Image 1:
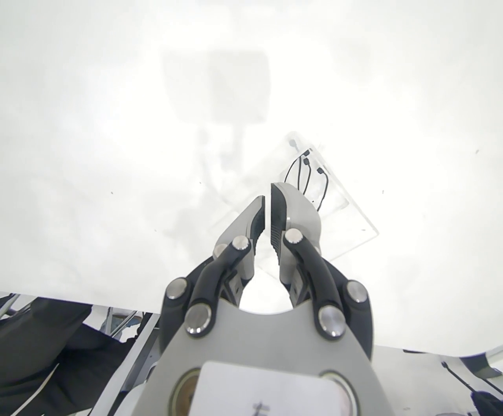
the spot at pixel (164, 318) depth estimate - 6 centimetres
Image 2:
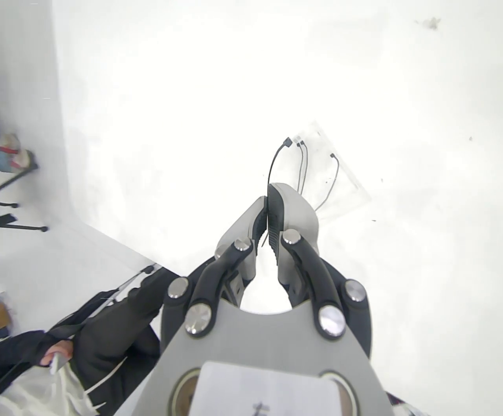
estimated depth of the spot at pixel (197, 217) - 29 centimetres
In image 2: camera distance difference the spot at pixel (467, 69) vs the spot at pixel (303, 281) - 8 centimetres
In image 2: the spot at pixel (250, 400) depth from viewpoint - 4 centimetres
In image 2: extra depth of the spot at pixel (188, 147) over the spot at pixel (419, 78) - 10 centimetres
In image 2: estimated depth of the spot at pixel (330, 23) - 17 centimetres
